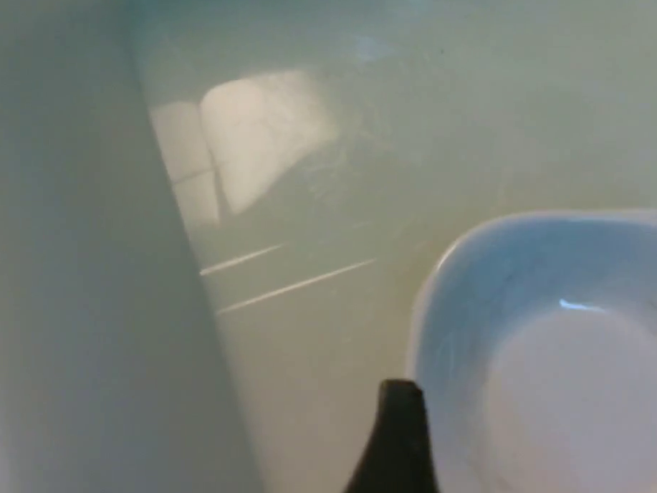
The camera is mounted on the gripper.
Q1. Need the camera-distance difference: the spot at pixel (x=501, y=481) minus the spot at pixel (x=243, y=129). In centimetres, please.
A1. -6.7 cm.

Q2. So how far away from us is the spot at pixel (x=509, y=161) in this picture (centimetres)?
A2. 26.7 cm.

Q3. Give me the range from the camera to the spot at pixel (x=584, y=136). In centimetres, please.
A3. 26.7 cm.

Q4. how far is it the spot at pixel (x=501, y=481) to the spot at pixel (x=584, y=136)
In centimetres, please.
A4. 14.2 cm.

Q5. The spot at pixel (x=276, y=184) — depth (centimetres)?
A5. 27.7 cm.

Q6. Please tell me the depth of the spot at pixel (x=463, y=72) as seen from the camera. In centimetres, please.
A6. 28.4 cm.

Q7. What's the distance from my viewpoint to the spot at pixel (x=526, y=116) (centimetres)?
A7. 27.3 cm.

